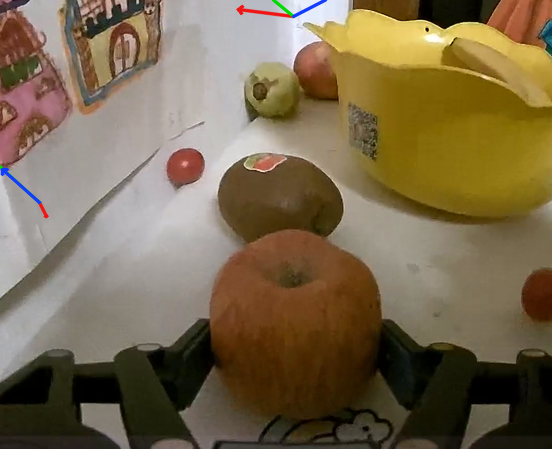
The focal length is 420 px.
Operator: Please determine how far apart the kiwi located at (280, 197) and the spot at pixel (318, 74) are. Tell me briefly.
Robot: Approximately 263 millimetres.
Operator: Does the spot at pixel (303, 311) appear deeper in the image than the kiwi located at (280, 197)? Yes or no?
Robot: No
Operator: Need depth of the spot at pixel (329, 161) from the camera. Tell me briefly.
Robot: It's about 314 millimetres away.
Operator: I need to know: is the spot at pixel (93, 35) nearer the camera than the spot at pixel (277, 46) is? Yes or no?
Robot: Yes
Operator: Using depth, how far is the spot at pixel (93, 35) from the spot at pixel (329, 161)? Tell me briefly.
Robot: 197 millimetres or so.
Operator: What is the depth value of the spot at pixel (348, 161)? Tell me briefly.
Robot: Somewhere near 316 millimetres.
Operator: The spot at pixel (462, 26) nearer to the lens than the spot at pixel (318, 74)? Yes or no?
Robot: Yes
